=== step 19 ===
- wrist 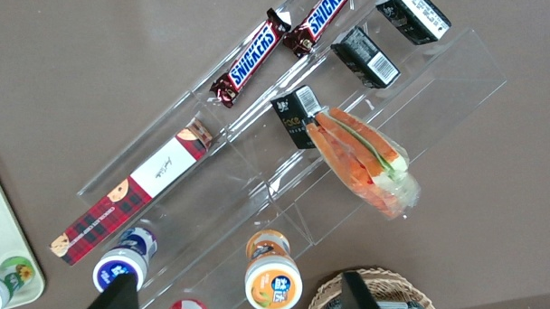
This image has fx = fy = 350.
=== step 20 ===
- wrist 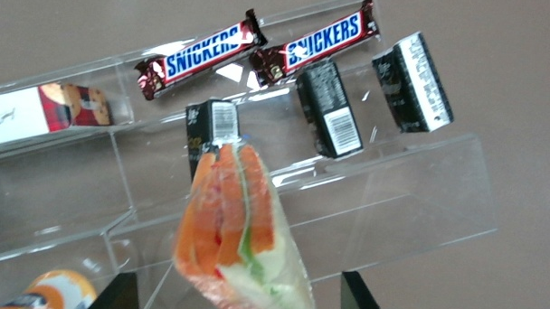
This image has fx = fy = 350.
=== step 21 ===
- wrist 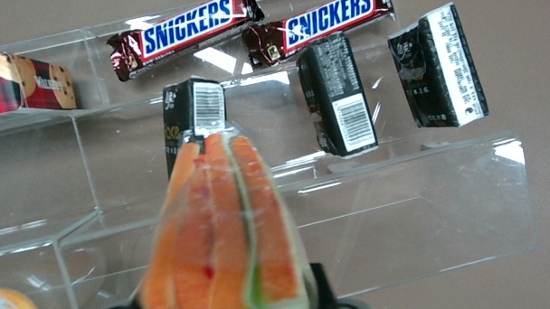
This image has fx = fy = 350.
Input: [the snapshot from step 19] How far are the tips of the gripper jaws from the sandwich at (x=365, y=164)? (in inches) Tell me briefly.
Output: About 7.1 inches straight-line.
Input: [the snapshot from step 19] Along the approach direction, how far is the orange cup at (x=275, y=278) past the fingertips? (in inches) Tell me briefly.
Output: Close to 6.4 inches.
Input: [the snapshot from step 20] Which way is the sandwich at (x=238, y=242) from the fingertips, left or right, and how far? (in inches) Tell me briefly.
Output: 0.1 inches to the left or so.
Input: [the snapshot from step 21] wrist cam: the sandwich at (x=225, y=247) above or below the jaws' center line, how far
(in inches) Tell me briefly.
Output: Nudge it 1.0 inches up.
